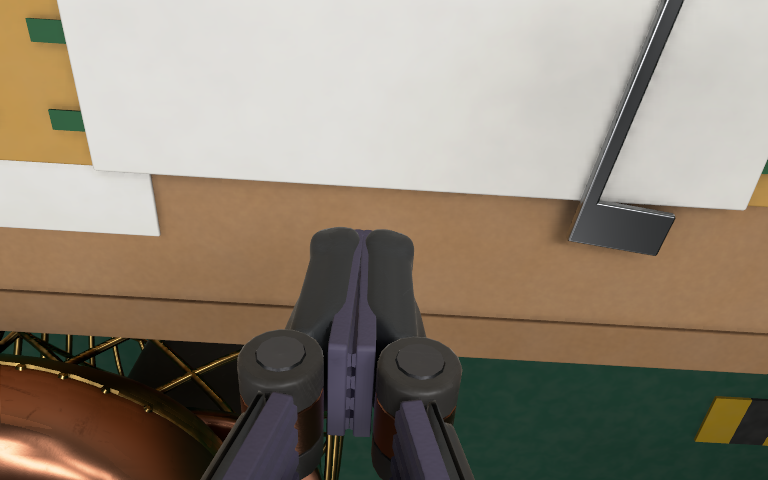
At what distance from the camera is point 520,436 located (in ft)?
5.003

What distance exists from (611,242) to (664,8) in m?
0.137

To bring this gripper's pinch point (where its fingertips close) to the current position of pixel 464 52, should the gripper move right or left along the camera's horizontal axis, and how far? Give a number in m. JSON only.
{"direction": "right", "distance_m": 0.049}

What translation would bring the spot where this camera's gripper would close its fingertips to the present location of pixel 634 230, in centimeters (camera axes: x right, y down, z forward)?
(16.1, -2.0, 21.8)

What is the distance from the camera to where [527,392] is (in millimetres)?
1442

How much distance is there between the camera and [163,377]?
32.38 inches

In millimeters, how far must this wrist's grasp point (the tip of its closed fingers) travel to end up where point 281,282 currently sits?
274

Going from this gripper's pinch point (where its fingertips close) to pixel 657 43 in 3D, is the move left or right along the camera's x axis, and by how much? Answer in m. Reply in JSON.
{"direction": "right", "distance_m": 0.148}

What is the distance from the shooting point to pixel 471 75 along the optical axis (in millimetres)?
312

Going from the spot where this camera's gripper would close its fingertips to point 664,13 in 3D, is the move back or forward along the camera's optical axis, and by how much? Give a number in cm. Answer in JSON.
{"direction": "forward", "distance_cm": 15.3}

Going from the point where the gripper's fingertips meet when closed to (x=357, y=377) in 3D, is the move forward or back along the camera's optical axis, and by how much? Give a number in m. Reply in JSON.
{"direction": "back", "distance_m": 0.028}

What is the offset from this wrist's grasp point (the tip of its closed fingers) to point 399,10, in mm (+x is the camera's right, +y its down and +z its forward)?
(14, -133, 160)

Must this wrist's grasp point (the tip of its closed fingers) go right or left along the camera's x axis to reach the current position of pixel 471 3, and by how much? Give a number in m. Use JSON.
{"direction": "right", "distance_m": 0.051}

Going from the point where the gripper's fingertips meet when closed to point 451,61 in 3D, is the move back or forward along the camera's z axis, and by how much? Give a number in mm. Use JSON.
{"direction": "forward", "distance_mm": 173}

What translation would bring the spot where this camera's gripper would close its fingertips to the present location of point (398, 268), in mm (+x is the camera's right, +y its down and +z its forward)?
(9, -8, -9)

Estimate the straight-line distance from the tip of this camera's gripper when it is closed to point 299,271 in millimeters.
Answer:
266

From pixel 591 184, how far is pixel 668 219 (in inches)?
2.20

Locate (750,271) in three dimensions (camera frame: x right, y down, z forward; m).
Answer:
(0.250, 0.021, 0.390)

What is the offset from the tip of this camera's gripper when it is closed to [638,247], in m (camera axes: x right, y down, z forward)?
(0.166, -0.010, 0.224)
